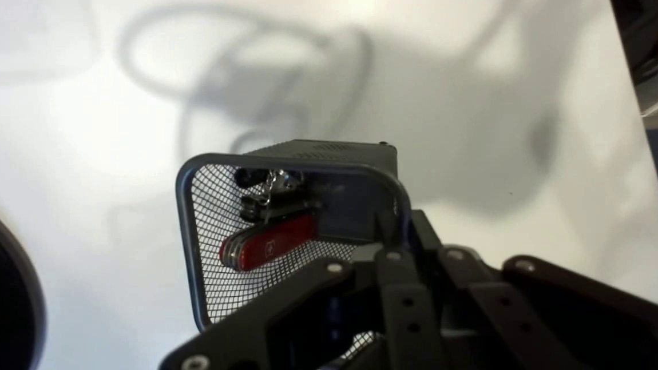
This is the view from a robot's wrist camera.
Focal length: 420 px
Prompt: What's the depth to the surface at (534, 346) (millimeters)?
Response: 82 mm

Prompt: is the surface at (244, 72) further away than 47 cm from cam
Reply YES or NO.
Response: NO

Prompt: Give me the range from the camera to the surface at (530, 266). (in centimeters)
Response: 11.9 cm

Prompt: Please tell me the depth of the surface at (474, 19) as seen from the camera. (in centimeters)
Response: 35.7 cm

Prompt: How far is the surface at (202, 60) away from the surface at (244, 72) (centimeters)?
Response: 3.0 cm

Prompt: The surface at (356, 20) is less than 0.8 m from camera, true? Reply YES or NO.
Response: YES

